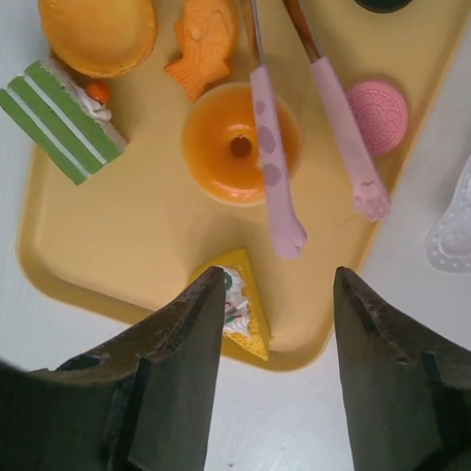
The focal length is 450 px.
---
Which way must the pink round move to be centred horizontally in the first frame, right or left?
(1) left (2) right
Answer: (1) left
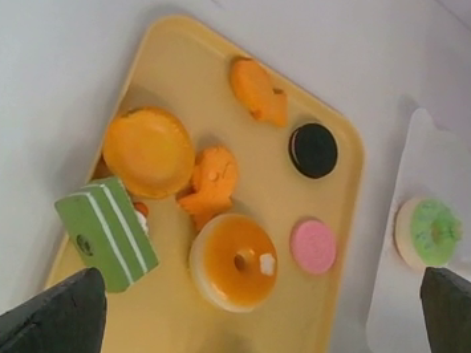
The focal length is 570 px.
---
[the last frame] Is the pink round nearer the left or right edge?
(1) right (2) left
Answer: (1) right
